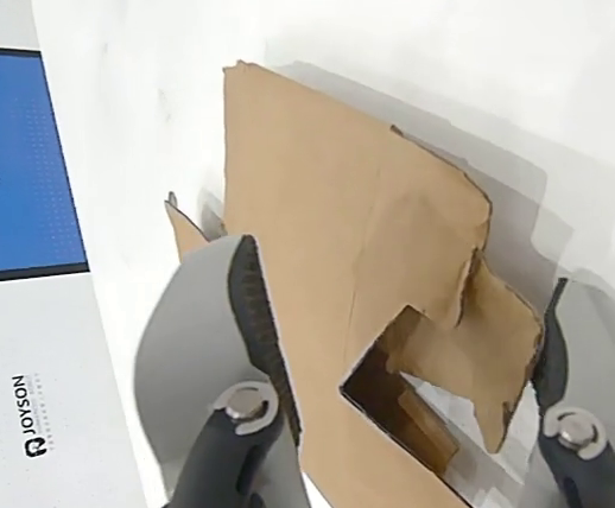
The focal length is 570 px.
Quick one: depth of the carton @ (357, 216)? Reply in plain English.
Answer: 0.16 m.
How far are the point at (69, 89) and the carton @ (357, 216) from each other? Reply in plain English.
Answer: roughly 0.52 m
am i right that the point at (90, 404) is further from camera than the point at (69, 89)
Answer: yes
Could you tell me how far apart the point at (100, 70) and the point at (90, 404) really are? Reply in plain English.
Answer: ~2.52 m
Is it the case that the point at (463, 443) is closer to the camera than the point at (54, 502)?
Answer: yes
